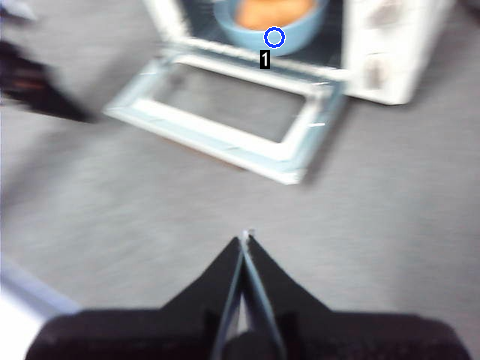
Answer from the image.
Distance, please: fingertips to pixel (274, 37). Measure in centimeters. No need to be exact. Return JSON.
{"value_cm": 29}
